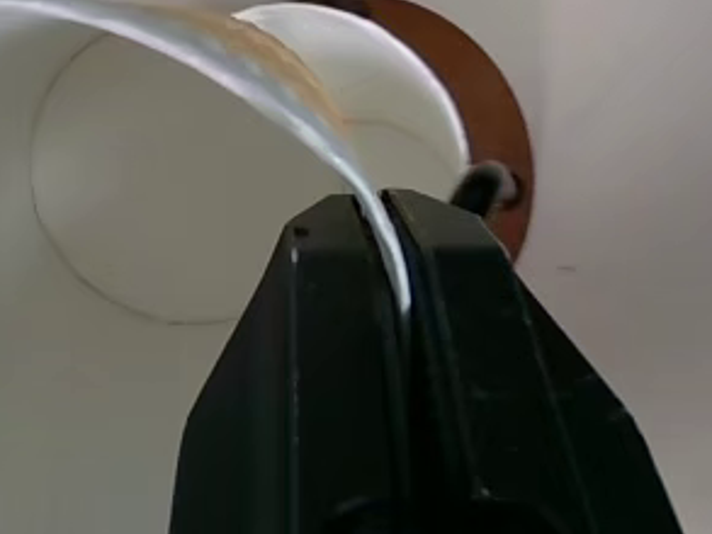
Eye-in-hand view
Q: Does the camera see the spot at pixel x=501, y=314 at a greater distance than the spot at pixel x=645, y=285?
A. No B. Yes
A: A
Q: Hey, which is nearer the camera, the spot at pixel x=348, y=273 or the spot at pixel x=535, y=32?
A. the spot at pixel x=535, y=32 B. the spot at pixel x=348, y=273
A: B
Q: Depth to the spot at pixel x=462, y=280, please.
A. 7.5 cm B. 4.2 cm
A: A
